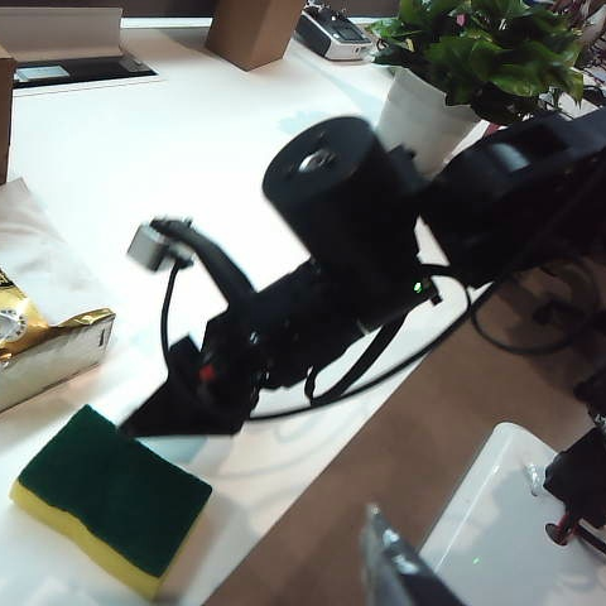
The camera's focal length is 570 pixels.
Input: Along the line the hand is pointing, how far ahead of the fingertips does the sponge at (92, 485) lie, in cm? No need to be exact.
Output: 18 centimetres.
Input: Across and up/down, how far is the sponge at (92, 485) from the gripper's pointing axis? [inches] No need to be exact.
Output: Left 3 inches, then down 7 inches.
